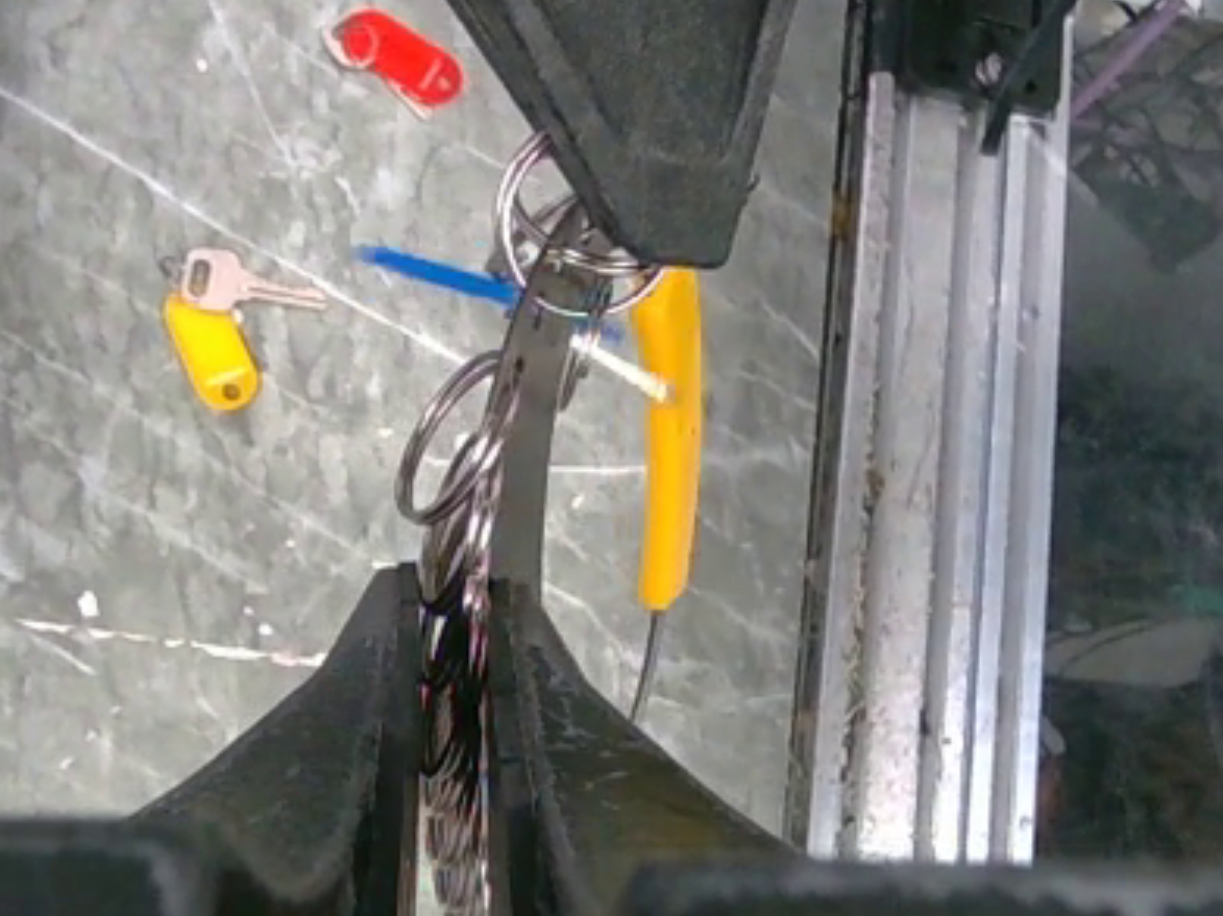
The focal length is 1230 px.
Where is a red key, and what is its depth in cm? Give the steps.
Position in the image: (367, 39)
Opposite edges: (340, 22), (453, 95)
Span in the image = √((453 - 340)² + (95 - 22)²) = 135 px
Actual span ≈ 5.1 cm
Depth = focal length · actual span / span in the image = 1230 · 5.1 / 135 = 46.5 cm
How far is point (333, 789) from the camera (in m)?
0.082
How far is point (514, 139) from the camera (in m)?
0.471
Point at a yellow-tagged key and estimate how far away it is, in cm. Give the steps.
Position in the image: (208, 339)
Opposite edges: (193, 307), (238, 407)
Span in the image = √((238 - 193)² + (407 - 307)²) = 110 px
Actual span ≈ 3.9 cm
Depth = focal length · actual span / span in the image = 1230 · 3.9 / 110 = 43.6 cm
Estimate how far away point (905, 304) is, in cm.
48.7
